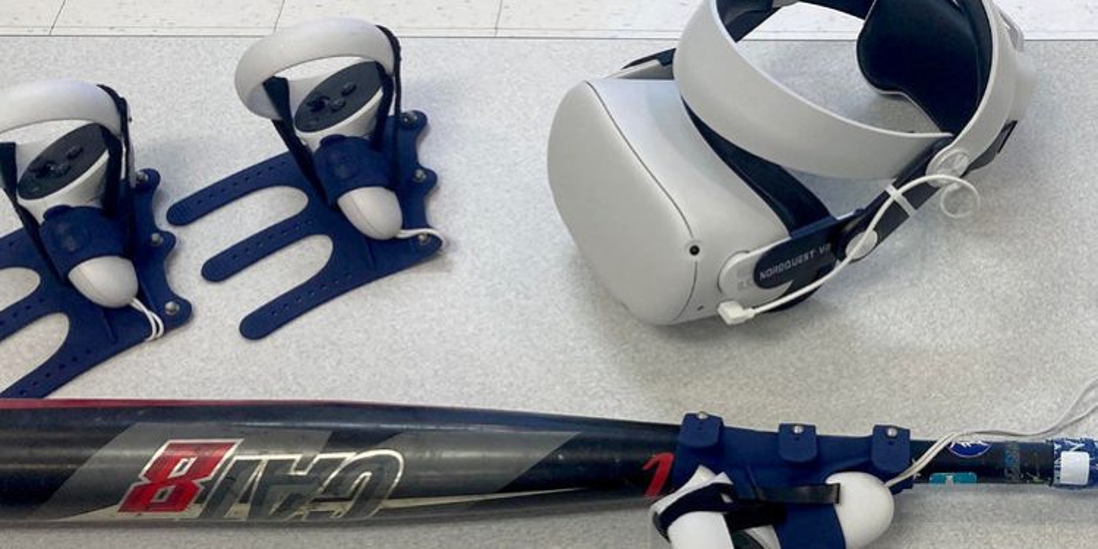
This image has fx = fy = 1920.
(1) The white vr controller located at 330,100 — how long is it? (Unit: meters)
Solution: 0.160
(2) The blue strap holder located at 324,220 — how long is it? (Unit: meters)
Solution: 0.177
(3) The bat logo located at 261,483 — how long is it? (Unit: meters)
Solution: 0.167
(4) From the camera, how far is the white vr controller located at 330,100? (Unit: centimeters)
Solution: 135.2
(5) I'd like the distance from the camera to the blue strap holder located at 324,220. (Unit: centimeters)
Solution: 136.2
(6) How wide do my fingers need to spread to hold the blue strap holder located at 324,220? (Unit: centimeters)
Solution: 10.5
